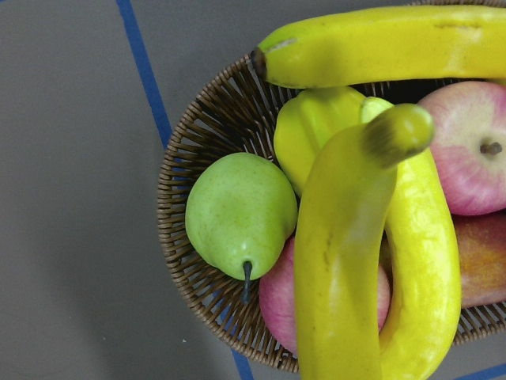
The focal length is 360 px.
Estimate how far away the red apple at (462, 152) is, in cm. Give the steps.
True size ≈ 7.7 cm
Opposite edges: (462, 81), (462, 214)
Size in pixels = 214 - 81 = 133 px
Depth = focal length · true size / size in pixels = 360 · 7.7 / 133 = 20.8 cm
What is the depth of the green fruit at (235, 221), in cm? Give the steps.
True size ≈ 7.2 cm
Opposite edges: (211, 265), (269, 161)
Size in pixels = √((269 - 211)² + (265 - 161)²) = 119 px
Depth = focal length · true size / size in pixels = 360 · 7.2 / 119 = 21.8 cm
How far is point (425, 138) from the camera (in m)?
0.117
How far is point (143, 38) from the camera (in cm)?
26.6
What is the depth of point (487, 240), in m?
0.226
